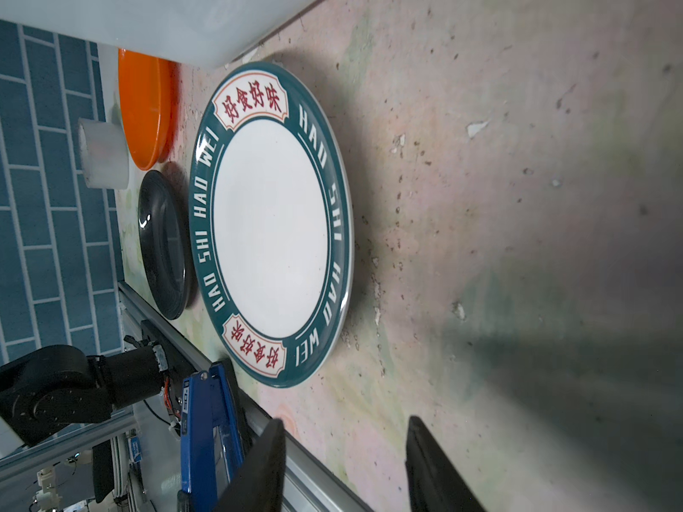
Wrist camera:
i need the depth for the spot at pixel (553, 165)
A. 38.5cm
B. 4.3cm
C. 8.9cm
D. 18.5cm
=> C.
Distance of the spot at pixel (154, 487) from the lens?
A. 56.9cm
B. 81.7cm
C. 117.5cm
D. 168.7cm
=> A.
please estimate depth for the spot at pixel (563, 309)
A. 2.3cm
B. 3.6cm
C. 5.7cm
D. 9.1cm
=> D.
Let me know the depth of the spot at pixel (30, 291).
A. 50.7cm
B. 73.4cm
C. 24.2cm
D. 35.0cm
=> A.
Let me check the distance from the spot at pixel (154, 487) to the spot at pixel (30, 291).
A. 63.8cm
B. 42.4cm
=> B.
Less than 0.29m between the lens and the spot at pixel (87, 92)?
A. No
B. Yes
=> A.
